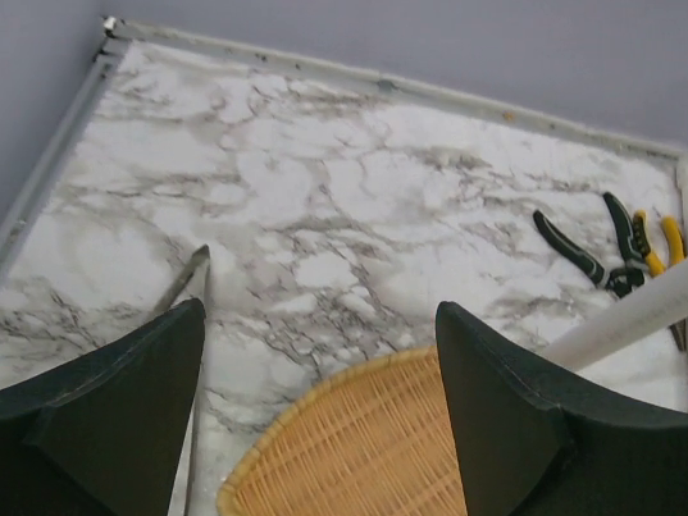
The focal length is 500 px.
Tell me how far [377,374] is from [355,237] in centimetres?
14.6

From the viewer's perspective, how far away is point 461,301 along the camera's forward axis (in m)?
0.488

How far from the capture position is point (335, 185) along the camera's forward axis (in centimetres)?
52.9

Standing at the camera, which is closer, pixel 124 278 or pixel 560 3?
pixel 124 278

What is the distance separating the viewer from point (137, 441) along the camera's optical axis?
0.101 m

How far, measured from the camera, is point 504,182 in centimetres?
57.4

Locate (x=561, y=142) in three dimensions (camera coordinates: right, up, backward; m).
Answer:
(0.273, 0.145, -0.625)

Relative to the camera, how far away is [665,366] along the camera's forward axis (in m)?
0.494

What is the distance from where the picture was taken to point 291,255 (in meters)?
0.479

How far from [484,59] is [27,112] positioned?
0.505 metres

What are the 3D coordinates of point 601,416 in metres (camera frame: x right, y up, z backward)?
(0.034, -0.021, -0.067)

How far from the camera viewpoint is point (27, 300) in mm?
413

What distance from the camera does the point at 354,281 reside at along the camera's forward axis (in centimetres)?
47.7

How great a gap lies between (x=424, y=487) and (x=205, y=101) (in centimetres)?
44.3

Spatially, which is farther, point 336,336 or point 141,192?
point 141,192

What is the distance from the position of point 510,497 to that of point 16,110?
0.543m

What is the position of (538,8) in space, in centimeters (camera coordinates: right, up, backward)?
(21.1, 27.1, -53.5)

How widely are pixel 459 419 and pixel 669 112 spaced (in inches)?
26.35

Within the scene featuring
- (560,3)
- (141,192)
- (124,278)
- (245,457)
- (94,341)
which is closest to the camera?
(245,457)

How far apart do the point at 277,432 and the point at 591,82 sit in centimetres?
54.3

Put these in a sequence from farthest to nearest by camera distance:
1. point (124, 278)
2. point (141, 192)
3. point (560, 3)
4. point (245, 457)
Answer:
point (560, 3) → point (141, 192) → point (124, 278) → point (245, 457)

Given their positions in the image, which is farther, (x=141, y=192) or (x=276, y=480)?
(x=141, y=192)

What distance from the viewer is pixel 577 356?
33.6 cm
